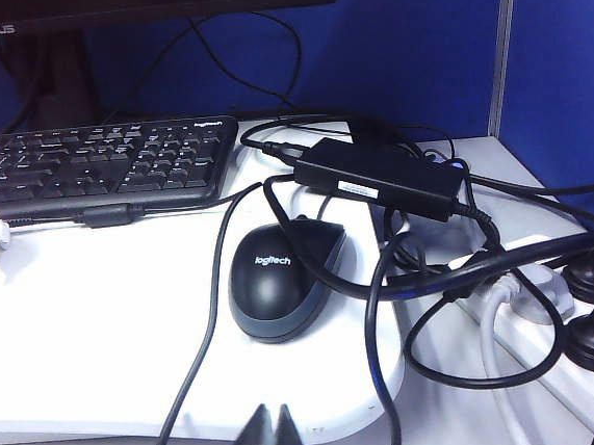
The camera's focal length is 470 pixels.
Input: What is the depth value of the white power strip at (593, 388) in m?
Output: around 0.237 meters
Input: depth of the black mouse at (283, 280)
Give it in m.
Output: around 0.245 meters
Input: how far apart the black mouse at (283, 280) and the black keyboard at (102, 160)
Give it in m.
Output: around 0.272 meters
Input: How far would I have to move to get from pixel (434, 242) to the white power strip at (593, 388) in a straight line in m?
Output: around 0.185 meters
